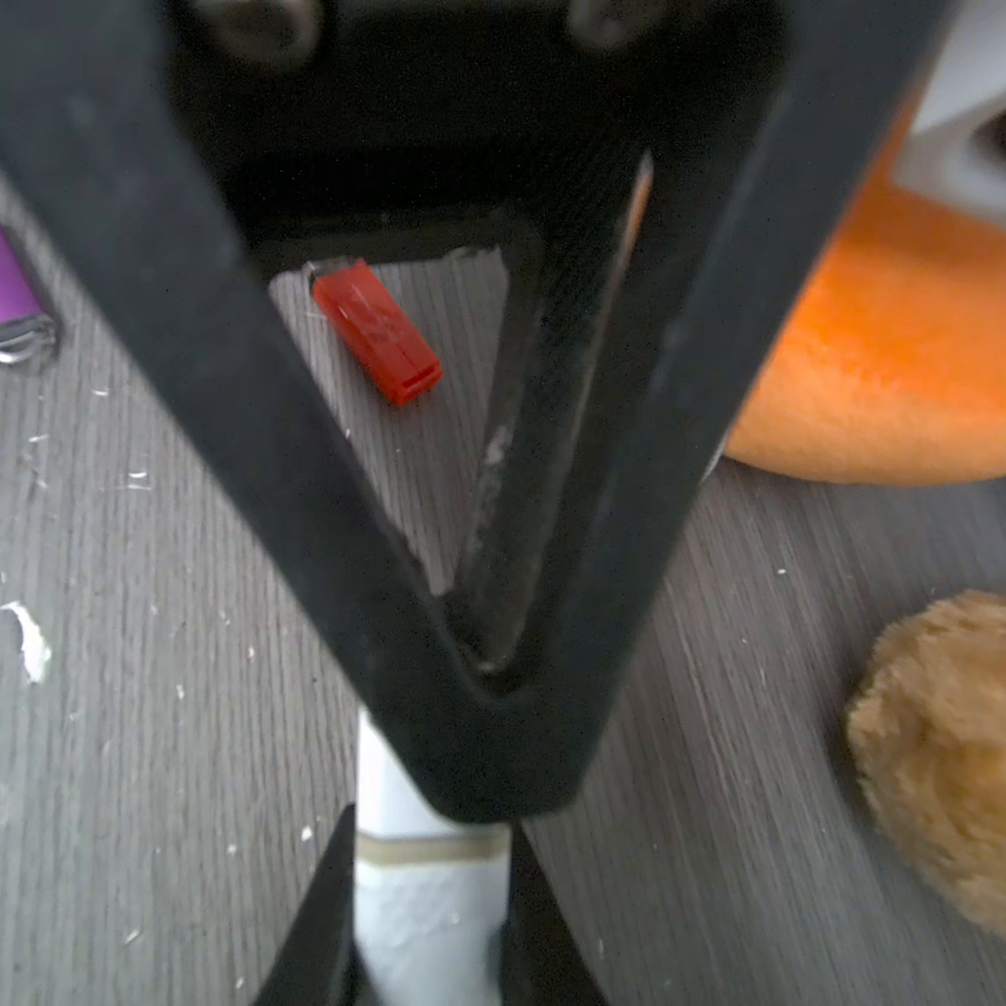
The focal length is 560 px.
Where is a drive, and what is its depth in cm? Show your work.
Pixel: (425, 925)
Edges: (354, 857), (510, 862)
Apparent span = √((510 − 354)² + (862 − 857)²) = 156 px
Physical span ≈ 1.9 cm
Depth = focal length × physical span / apparent span = 560 × 1.9 / 156 = 6.8 cm
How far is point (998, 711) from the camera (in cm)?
10.5
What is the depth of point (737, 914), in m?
0.13
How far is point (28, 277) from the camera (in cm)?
13.8
